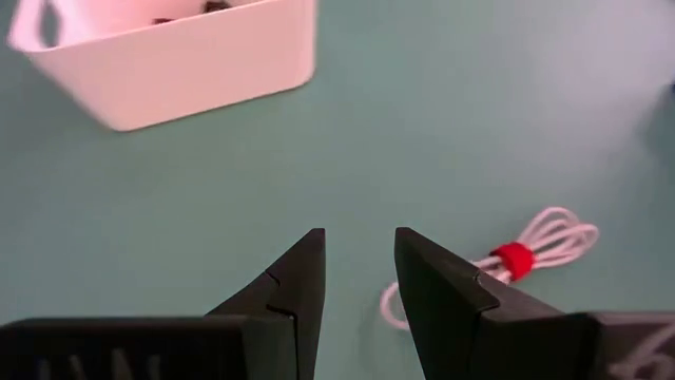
Q: Tell me how far into the scene the white tray @ (x=180, y=58) sits, measured from the camera. Give it in inches. Leave out the unit.
A: 9.0
Q: How far away does the spot at (x=533, y=196) sit from the point where this was shot? Give it in inches. Leave out the unit.
A: 8.7
Q: Let me know the depth of the spot at (x=351, y=289). Give it in inches. Leave out the unit.
A: 7.8
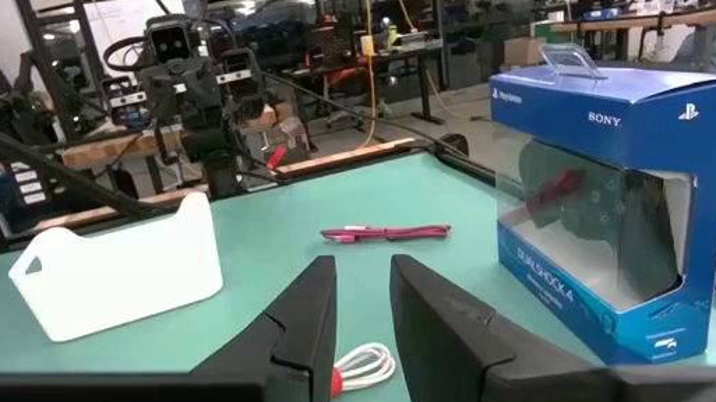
Q: Tell me how far into the scene the white tray @ (x=123, y=282) sits, measured from the camera. Give it in inches. Leave out the unit.
A: 16.6
Q: How far away does the blue boxed game controller @ (x=612, y=219) sit from the point where this was shot? Give it in inches. Leave out the unit.
A: 11.4
Q: Let me know the depth of the spot at (x=630, y=239). Give it in inches. Leave out the unit.
A: 11.4
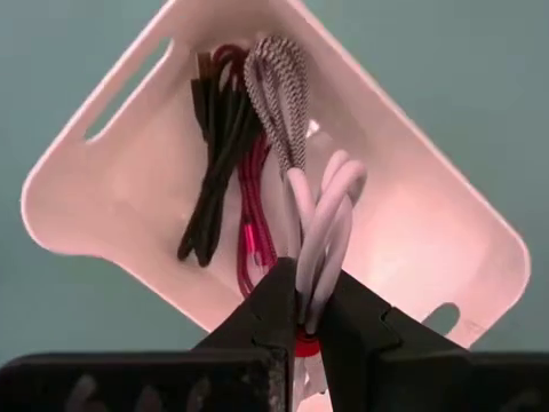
Q: Tell me how far into the scene the tray @ (x=98, y=196) sits, measured from the camera. Give it in inches. Leave out the unit.
A: 8.6
Q: How far away does the braided black-and-white length @ (x=280, y=85) sit from the point where this was shot? Give it in inches. Leave out the unit.
A: 7.2
Q: Let me know the depth of the spot at (x=524, y=45). Give it in inches. Leave out the unit.
A: 11.7
